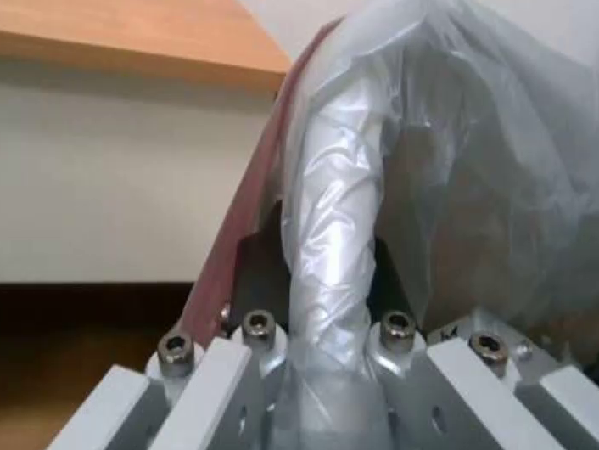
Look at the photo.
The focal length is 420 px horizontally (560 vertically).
How far into the scene is pixel (61,360), counting from the camera? [mm] Use a full sentence.
The depth of pixel (61,360) is 541 mm.
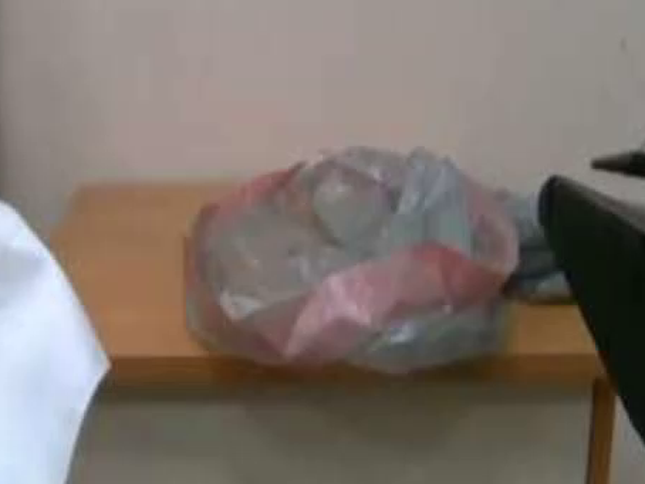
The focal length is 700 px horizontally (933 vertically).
How far into the scene is pixel (321,111), counting from the camera? [mm] Use a full sentence.
The depth of pixel (321,111) is 725 mm.
